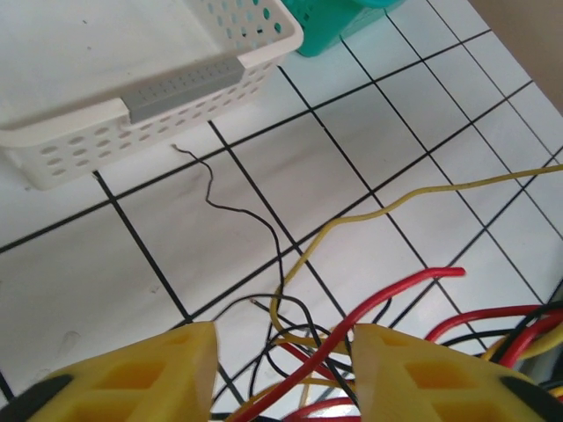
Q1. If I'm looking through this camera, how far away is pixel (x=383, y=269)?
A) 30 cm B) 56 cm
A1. A

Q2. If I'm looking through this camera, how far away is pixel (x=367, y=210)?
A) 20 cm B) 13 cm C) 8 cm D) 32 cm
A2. D

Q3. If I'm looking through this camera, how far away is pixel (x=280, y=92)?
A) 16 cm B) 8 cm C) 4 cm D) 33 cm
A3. D

